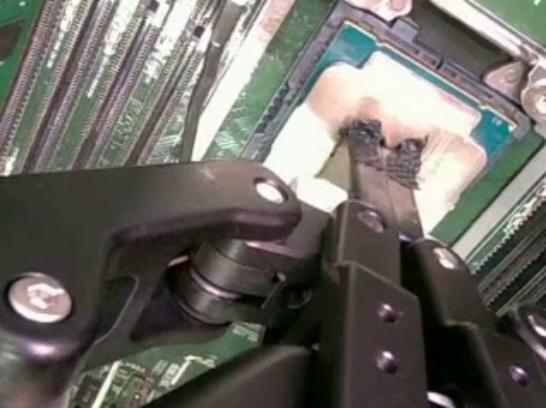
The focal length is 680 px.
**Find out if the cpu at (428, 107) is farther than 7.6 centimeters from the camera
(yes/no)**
yes

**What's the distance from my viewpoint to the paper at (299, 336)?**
The camera can't see the paper from here.

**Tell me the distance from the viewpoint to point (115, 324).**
9.8 centimeters or so.

